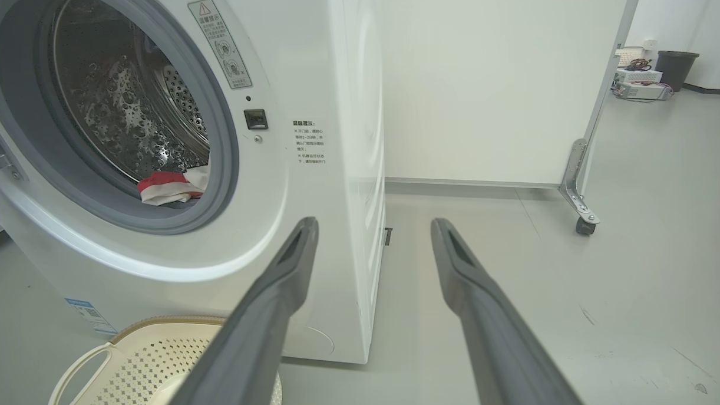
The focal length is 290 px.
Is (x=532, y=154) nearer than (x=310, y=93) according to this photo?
No

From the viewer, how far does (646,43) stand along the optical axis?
2124mm

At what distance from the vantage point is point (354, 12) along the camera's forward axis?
0.29 meters

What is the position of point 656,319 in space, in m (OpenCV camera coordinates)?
(0.602, 0.239, 0.559)

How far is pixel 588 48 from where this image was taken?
2.173ft

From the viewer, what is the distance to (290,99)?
0.855 feet

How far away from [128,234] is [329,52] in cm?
40.0

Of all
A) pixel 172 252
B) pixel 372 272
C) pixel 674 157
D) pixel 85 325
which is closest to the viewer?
pixel 172 252

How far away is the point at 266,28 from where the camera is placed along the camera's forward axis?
23.1cm

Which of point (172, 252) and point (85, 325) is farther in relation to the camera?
point (85, 325)

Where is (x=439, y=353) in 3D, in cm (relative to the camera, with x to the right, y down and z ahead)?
(14.8, 28.0, 54.0)

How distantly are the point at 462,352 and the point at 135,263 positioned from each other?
0.57m

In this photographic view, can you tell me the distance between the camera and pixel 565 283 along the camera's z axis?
657 millimetres

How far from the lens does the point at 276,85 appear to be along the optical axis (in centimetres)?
25.5

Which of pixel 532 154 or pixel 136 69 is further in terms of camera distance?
pixel 532 154

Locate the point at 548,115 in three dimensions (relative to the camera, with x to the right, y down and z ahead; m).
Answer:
(0.513, -0.236, 0.773)

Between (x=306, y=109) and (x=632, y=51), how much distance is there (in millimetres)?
3146

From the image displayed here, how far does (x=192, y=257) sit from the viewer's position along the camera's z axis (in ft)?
1.40

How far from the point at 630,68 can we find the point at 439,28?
97.92 inches

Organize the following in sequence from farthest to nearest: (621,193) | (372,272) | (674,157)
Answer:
(674,157)
(621,193)
(372,272)

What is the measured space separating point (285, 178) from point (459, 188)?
32.92 inches

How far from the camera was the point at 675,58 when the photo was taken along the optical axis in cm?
188.4

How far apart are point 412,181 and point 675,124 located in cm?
161.2
